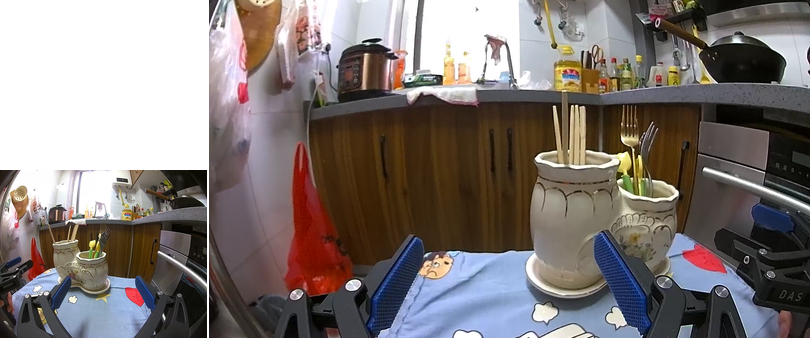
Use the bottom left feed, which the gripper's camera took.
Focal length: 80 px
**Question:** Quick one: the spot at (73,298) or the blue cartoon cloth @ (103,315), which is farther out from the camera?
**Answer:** The spot at (73,298)

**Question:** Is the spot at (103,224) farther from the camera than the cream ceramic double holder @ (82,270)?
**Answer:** Yep

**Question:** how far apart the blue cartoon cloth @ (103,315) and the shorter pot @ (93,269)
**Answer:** ~4.6 inches

